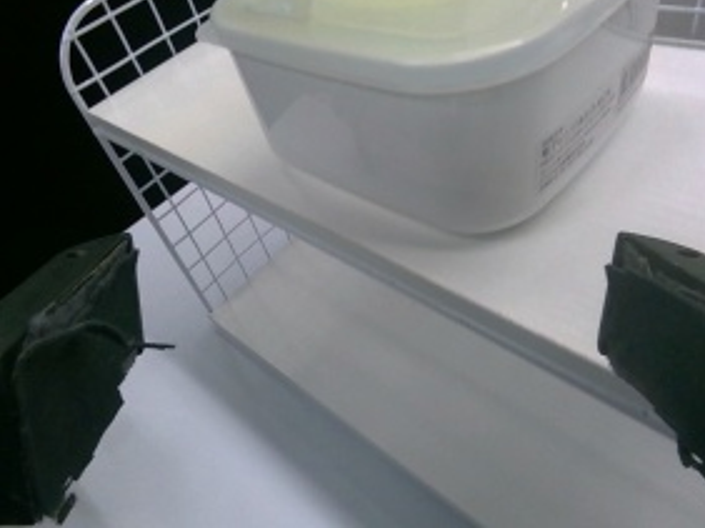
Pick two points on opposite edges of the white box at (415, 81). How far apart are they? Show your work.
True size ≈ 12.7 cm
Edge pixels: (243, 81), (641, 81)
Size in pixels = 641 − 243 = 398 px
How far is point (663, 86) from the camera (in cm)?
19.6
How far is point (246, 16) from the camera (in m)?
0.17
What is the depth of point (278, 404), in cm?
37.4
